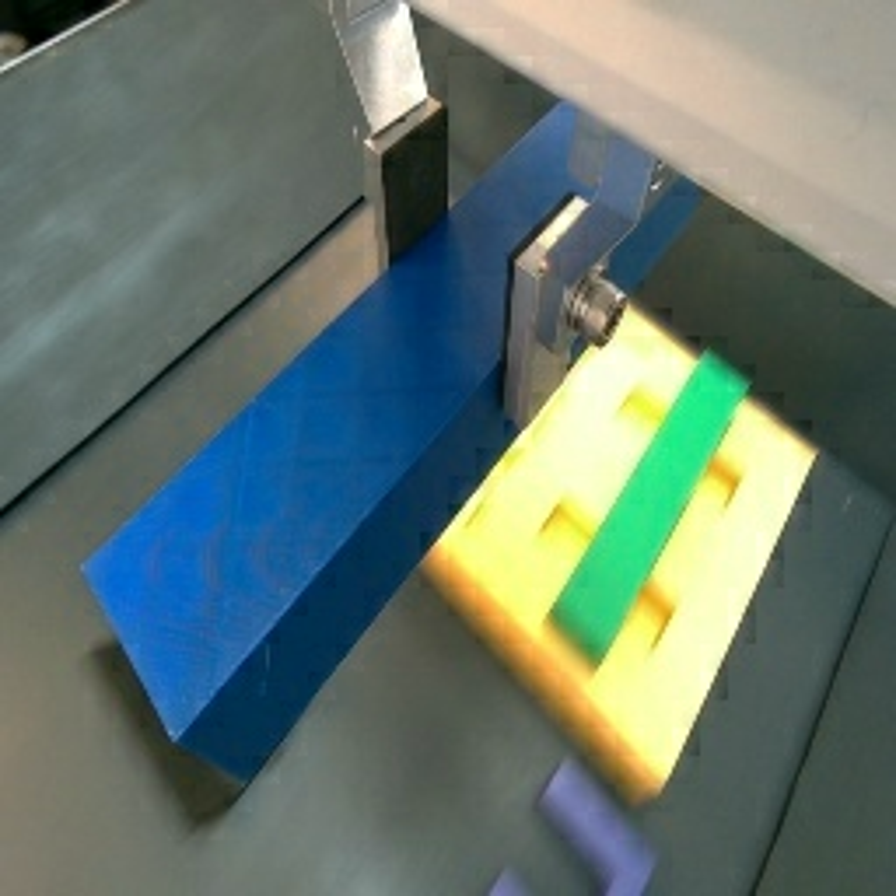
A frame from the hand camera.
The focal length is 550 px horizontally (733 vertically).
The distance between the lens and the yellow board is 37.6 centimetres.
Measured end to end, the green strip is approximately 20.5 centimetres.
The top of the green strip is 8.1 centimetres above the table.
